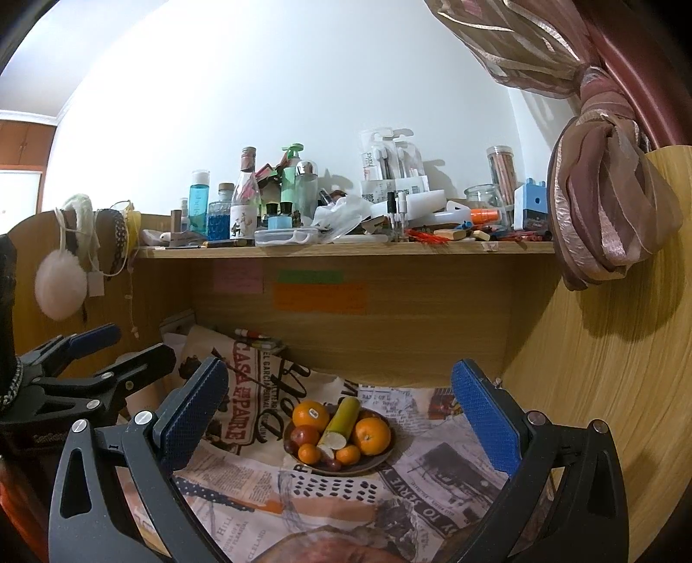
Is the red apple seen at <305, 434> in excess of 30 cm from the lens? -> Yes
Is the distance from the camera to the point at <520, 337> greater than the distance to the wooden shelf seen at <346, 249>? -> Yes
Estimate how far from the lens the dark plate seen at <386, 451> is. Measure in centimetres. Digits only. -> 37.3
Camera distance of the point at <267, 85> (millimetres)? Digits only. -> 545
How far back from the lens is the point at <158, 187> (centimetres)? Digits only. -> 66.4
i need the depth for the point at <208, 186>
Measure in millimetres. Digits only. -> 502
